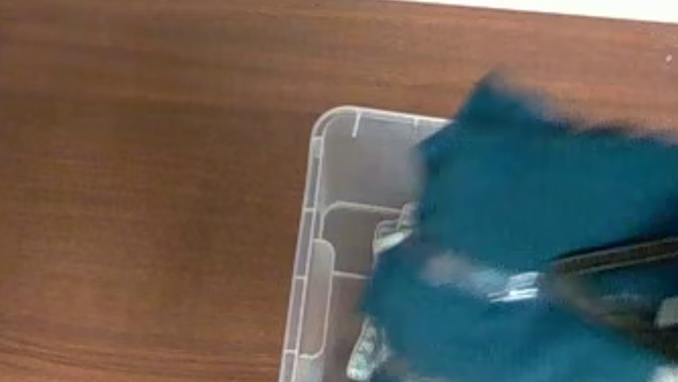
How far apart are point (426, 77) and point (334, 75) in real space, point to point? Around 91 millimetres
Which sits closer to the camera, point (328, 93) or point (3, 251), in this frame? Point (3, 251)
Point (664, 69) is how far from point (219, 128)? Around 456 millimetres
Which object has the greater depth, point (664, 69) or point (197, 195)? Point (664, 69)
